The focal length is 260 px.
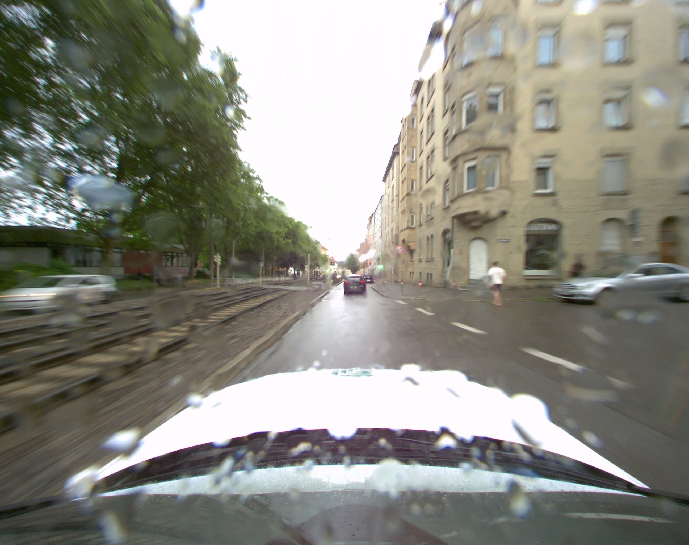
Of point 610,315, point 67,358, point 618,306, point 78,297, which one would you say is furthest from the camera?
point 78,297

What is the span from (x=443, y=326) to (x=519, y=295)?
23.6 feet

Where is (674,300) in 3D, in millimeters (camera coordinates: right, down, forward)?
(12024, 1092, 9538)

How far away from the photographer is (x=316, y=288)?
21.6 meters

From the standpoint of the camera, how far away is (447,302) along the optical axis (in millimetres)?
11601

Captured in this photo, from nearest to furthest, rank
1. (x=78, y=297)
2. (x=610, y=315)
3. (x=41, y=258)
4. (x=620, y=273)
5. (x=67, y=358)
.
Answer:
(x=67, y=358) → (x=610, y=315) → (x=620, y=273) → (x=78, y=297) → (x=41, y=258)

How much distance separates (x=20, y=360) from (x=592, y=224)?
70.0ft

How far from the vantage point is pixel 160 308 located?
12.2 m

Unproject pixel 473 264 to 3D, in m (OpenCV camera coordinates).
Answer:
(7.33, -0.35, 15.22)

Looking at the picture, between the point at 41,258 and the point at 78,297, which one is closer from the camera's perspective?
the point at 78,297

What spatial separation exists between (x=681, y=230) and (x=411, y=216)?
19.0 metres

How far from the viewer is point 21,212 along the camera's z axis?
22.2 metres

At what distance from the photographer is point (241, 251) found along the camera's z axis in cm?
5588

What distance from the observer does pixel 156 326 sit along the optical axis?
8.06m

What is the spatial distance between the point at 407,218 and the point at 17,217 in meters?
35.3

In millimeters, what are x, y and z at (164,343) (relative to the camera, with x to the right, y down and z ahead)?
(-4563, 1770, 6348)

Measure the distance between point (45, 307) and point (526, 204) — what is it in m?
22.7

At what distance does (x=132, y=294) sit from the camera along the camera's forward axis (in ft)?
61.8

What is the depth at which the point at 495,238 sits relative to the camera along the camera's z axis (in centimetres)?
1407

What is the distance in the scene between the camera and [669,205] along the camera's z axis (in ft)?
44.0

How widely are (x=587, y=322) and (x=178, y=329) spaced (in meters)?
11.5

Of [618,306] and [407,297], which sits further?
[407,297]

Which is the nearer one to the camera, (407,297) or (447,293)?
(407,297)
